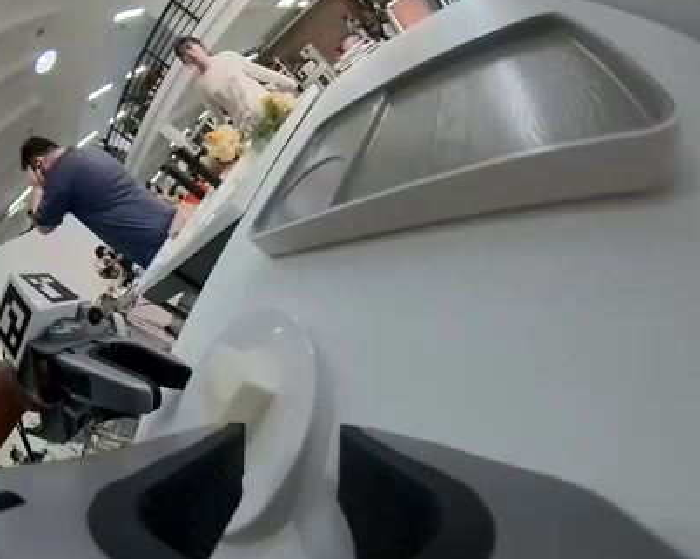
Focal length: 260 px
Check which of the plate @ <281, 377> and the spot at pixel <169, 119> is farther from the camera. the spot at pixel <169, 119>
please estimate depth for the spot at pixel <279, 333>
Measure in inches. 6.5 in
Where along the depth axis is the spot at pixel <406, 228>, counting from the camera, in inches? 6.3 in
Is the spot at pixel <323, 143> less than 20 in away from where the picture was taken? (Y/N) Y
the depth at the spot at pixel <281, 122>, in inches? 30.5 in
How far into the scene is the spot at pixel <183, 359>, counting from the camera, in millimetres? 260 mm
